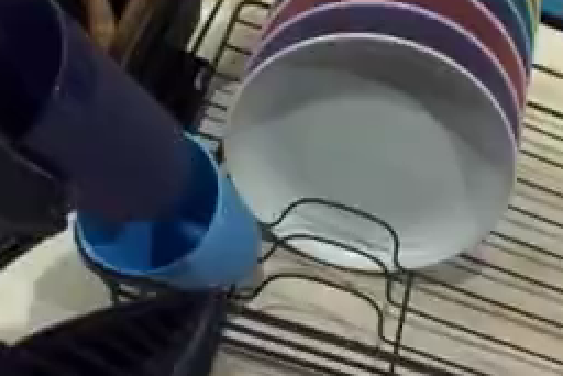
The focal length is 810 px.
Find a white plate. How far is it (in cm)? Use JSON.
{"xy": [368, 126], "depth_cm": 47.5}
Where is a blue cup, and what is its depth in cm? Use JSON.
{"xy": [161, 247], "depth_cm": 41.9}
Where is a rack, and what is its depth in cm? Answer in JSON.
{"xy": [456, 337], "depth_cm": 53.4}
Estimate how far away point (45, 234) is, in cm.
23.5
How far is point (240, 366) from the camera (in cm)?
48.4
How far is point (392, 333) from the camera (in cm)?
52.3
